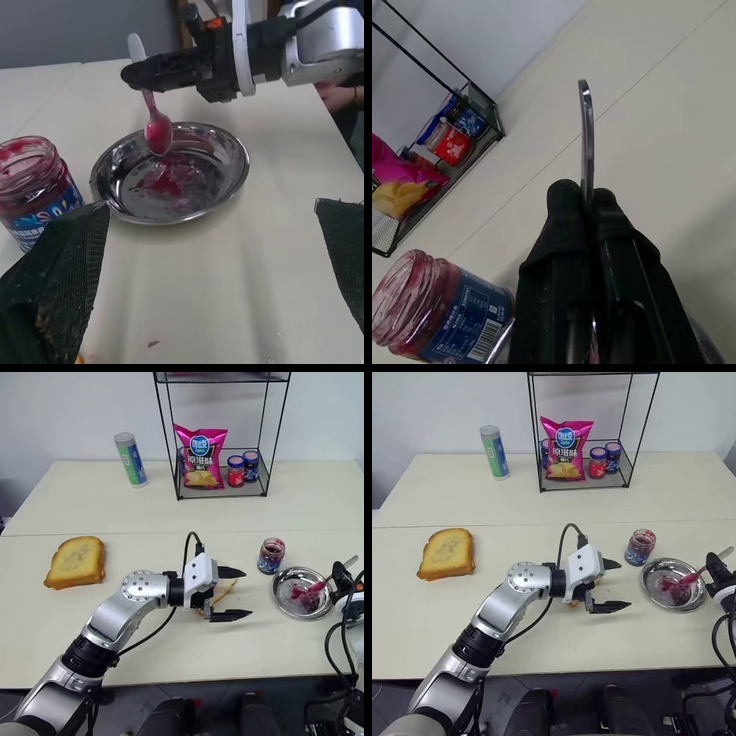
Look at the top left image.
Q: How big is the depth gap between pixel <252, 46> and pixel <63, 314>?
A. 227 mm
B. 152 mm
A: B. 152 mm
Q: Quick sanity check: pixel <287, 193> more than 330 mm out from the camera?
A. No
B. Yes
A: A. No
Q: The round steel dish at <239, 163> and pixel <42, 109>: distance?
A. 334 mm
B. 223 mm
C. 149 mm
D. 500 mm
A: A. 334 mm
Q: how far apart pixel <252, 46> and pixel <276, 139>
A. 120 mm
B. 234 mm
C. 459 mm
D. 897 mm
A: A. 120 mm
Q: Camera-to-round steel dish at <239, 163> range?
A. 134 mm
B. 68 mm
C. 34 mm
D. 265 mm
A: D. 265 mm
